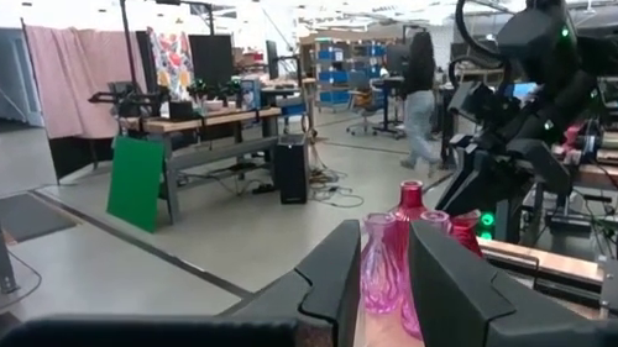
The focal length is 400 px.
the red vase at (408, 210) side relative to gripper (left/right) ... right
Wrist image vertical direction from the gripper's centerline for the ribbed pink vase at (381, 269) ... down
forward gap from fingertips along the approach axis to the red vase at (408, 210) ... 36.2 centimeters
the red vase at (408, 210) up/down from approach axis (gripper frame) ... down by 16.7 centimeters
